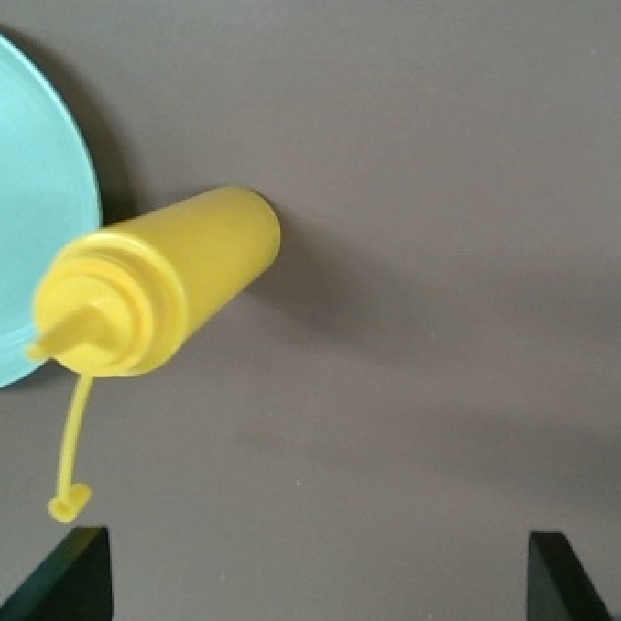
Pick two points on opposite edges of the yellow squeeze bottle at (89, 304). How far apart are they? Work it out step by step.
True span ≈ 4.3 cm
Edge pixels: (48, 273), (164, 362)
Span in the image = sqrt((164 - 48)^2 + (362 - 273)^2) = 146 px
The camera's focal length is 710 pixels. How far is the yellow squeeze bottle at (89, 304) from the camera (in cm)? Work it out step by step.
Depth = focal length * true span / span in the image = 710 * 4.3 / 146 = 20.9 cm
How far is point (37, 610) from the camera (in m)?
0.12
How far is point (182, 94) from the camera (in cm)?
33.8
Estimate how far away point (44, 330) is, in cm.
20.9
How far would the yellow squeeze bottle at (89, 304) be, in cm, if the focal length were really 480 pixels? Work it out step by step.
Depth = focal length * true span / span in the image = 480 * 4.3 / 146 = 14.1 cm
